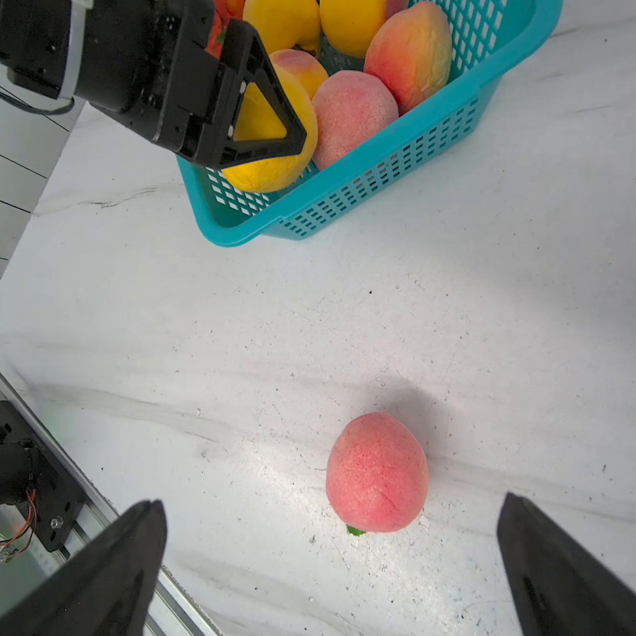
1. how far ahead along the gripper direction is the teal perforated plastic basket seen at <498, 29>
(A) 44 cm
(B) 24 cm
B
2. how far ahead along the gripper direction is the peach seen at <411, 47>
(A) 41 cm
(B) 26 cm
B
3. is the gripper right of the teal perforated plastic basket seen at <498, 29>
(A) No
(B) Yes
A
